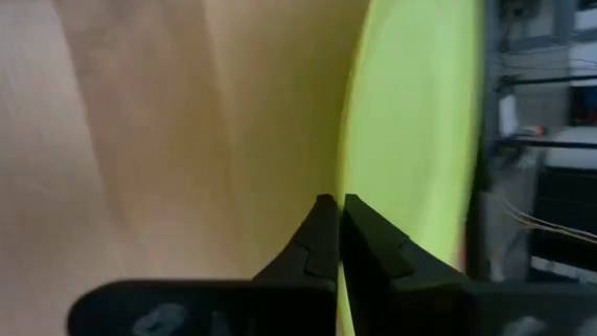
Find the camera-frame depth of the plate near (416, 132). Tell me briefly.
18.5 cm from the camera.
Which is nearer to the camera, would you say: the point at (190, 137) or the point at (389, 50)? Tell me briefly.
Pretty sure it's the point at (190, 137).
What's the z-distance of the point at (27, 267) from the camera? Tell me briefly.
Maybe 9.6 cm.
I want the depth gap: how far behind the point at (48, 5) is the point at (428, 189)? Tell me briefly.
About 10.9 cm further away.
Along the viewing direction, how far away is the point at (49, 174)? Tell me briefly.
Looks like 9.7 cm.
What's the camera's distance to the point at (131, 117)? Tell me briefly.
It's 11.1 cm away.
